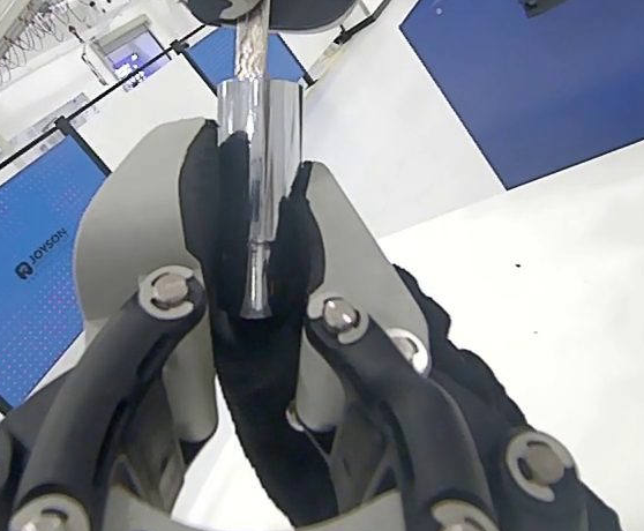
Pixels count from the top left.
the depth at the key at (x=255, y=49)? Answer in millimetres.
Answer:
121 millimetres.
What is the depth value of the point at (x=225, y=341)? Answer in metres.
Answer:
0.115 metres.
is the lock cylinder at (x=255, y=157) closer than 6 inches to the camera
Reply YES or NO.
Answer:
YES.
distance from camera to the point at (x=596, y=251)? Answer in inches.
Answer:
19.5 inches.
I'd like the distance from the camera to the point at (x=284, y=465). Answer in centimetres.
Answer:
11.6 centimetres.
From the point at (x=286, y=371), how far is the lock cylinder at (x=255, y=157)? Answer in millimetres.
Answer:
44 millimetres.
